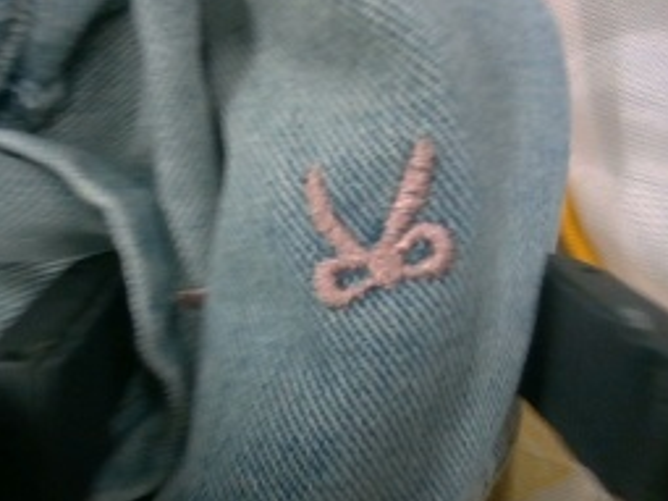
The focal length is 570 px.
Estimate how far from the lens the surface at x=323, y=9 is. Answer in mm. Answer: 70
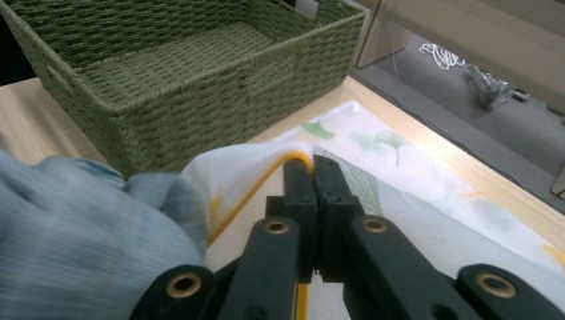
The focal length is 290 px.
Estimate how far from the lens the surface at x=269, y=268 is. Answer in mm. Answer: 57
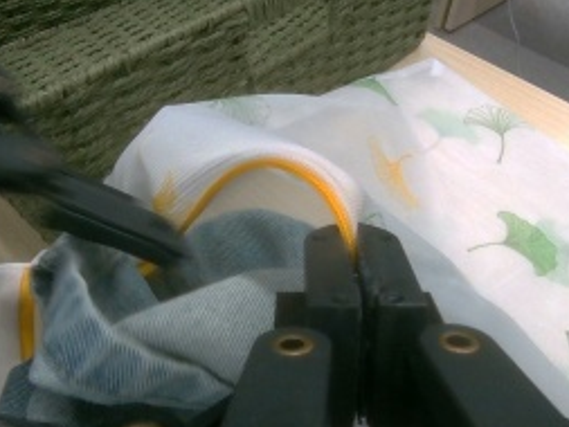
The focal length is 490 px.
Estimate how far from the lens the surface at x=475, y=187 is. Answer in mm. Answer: 353
